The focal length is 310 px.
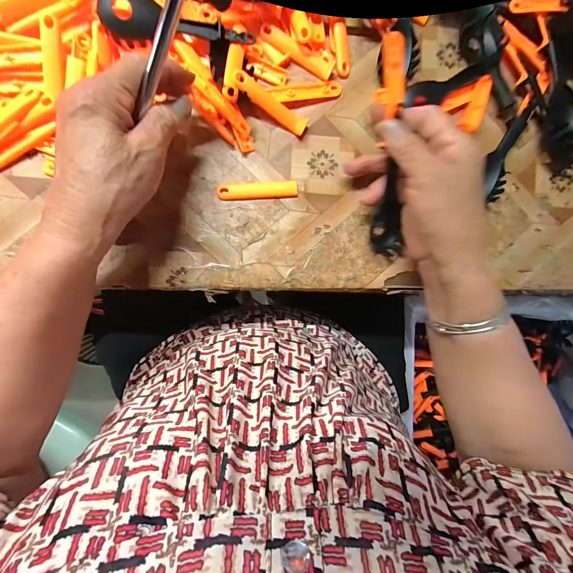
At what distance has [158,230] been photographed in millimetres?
284

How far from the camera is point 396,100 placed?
238 millimetres

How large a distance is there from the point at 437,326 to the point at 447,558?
0.524 ft

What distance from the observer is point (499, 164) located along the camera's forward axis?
30.7cm

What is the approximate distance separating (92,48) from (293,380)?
33.2 centimetres

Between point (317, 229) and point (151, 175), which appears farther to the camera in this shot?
point (317, 229)

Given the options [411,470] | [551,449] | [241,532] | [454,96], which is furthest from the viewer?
[454,96]

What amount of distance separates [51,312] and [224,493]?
16.2 cm

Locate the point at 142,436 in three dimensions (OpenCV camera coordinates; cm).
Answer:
(-9.5, 9.9, 20.1)

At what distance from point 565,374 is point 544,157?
3.289ft

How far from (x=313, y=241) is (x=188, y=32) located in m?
0.210

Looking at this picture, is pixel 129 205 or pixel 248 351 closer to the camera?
pixel 129 205

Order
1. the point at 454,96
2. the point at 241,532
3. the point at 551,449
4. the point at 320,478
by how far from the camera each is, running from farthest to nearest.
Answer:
1. the point at 454,96
2. the point at 551,449
3. the point at 320,478
4. the point at 241,532

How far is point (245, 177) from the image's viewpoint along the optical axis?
29.3 cm

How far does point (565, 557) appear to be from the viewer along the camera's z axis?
0.185 m

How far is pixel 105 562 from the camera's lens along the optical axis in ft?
0.453

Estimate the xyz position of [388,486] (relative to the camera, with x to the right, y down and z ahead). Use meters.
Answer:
(0.062, 0.121, 0.185)

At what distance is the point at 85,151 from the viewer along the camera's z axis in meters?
0.186

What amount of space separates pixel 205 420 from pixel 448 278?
20.8 centimetres

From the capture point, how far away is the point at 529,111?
1.008 feet

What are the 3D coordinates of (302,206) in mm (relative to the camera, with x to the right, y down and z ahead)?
(16, -79, 300)

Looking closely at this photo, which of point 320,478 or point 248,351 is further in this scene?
point 248,351

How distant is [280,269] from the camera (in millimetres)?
298
